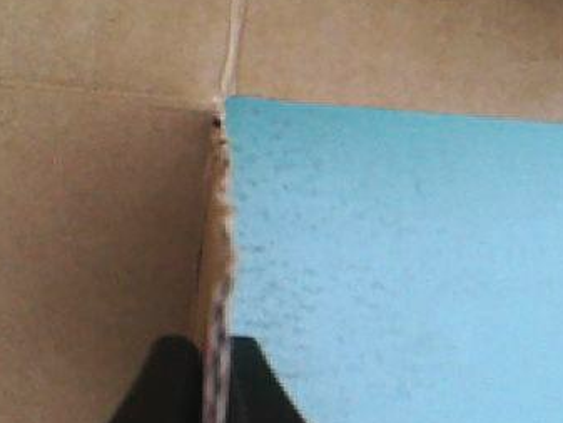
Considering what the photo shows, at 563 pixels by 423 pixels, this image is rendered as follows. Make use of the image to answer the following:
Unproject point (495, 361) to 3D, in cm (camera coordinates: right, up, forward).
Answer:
(9.2, -6.5, 37.7)

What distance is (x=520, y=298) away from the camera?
38.5cm

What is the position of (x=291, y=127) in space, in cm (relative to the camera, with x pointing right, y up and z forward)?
(0.4, 3.4, 34.1)

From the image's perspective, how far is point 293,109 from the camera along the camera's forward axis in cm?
34.1

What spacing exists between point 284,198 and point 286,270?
0.029m

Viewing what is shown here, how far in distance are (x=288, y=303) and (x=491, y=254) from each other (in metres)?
0.101

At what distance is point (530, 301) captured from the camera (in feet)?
1.270

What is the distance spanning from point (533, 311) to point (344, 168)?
0.112m

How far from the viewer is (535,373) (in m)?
0.386

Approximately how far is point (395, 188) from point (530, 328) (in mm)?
91

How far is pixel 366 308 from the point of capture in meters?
0.352

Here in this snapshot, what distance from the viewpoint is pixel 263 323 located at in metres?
0.332

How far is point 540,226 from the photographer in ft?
1.283

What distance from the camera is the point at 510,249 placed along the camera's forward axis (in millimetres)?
384

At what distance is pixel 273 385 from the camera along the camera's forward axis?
102mm

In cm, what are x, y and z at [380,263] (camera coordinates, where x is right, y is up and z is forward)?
(4.1, -2.2, 35.5)
